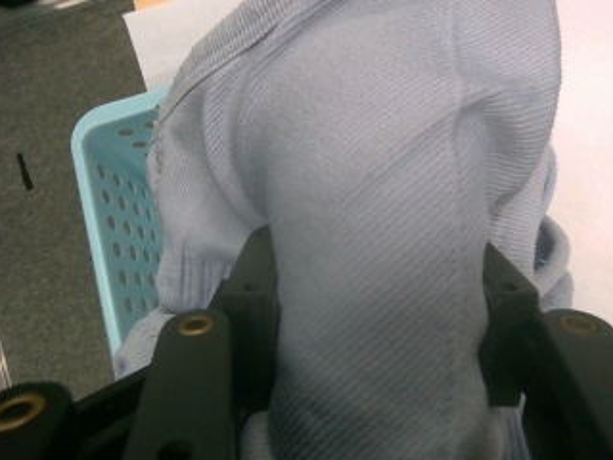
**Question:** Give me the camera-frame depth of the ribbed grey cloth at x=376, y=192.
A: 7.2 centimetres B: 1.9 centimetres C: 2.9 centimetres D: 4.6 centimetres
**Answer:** A

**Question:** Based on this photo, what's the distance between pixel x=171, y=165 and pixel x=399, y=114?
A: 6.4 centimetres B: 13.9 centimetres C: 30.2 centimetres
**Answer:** A

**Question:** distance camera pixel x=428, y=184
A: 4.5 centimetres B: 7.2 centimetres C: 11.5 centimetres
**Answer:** B

